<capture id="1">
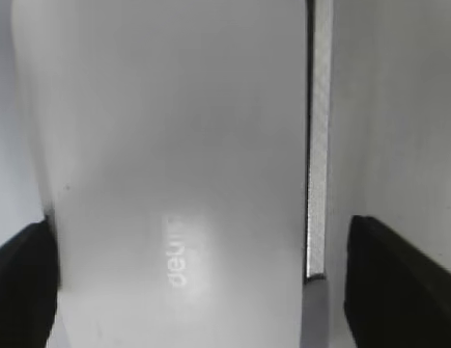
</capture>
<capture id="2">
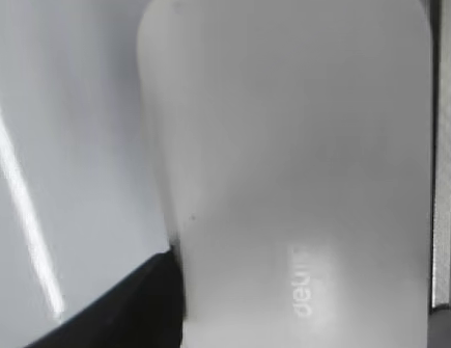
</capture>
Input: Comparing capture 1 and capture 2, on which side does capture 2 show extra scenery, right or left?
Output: left
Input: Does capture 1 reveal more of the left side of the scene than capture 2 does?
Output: no
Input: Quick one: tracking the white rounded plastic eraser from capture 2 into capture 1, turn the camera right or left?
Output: left
